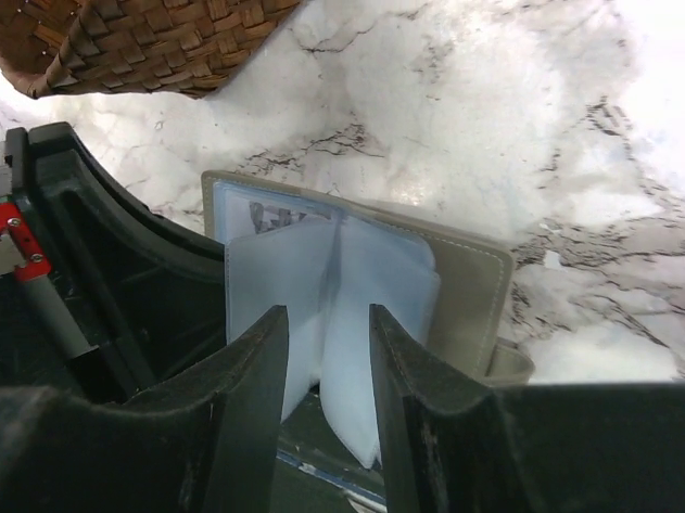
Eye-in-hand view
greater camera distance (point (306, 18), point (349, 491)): point (349, 491)
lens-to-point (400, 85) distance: 16.3 centimetres
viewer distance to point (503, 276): 16.7 centimetres
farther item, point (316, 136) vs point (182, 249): point (316, 136)
